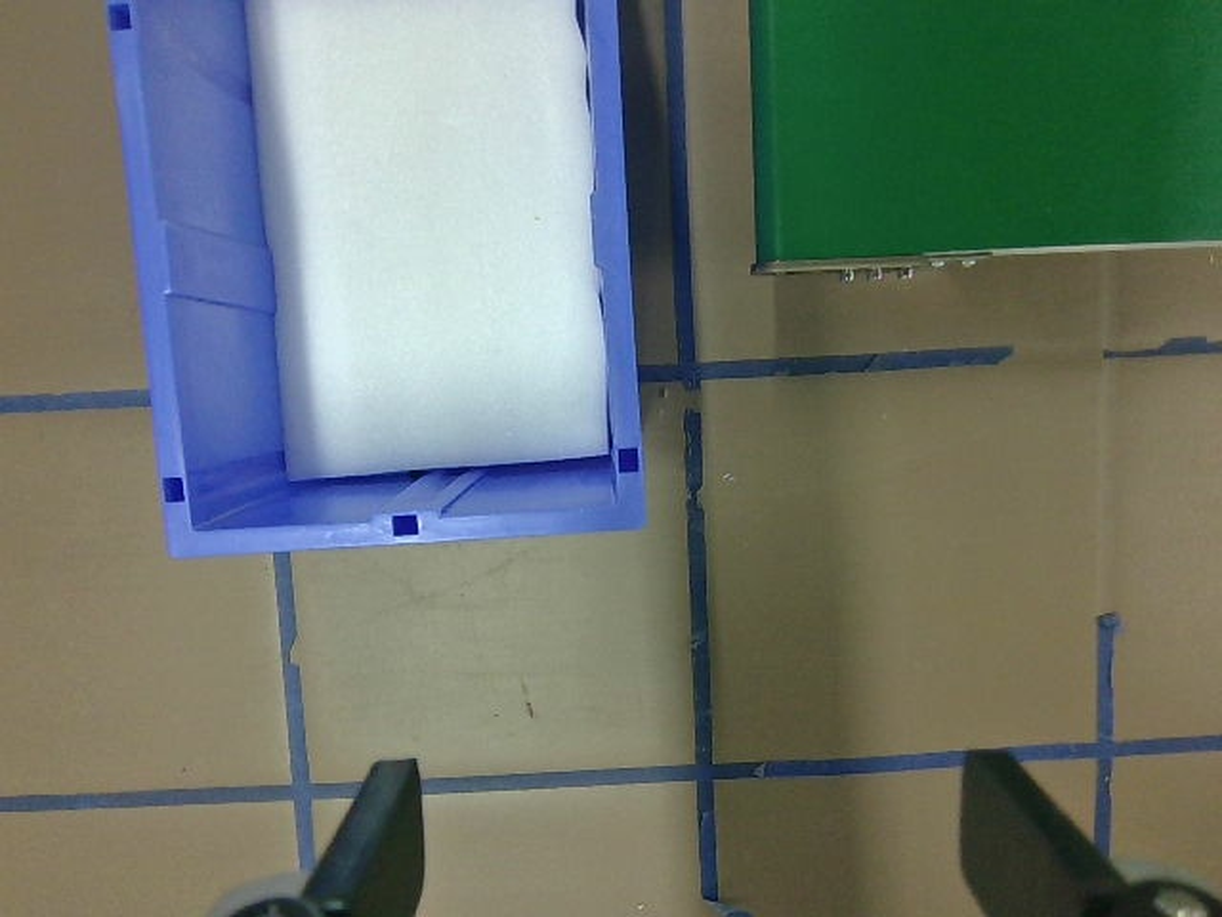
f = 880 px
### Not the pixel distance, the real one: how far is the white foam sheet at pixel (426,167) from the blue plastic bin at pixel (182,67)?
about 11.7 cm

